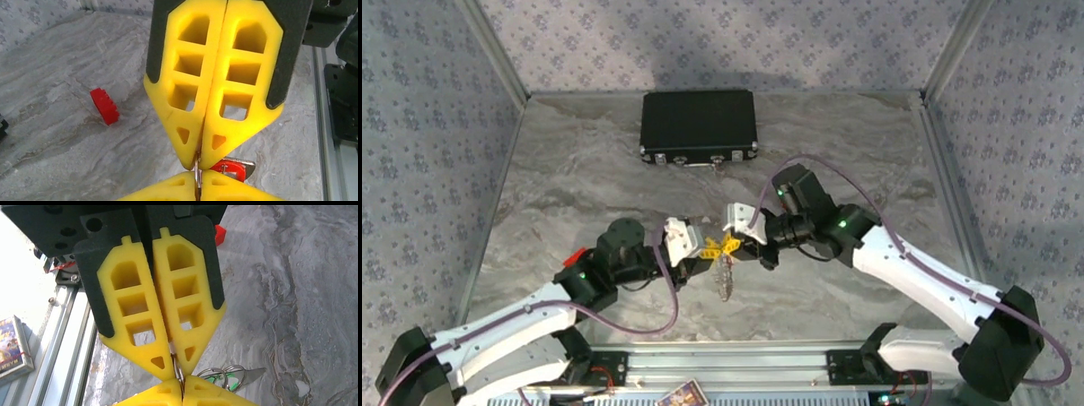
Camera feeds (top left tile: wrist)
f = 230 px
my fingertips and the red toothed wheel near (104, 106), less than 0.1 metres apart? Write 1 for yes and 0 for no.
0
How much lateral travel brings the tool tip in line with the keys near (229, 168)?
Maybe 0.015 metres right.
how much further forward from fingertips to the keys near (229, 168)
That'd be 0.013 metres.
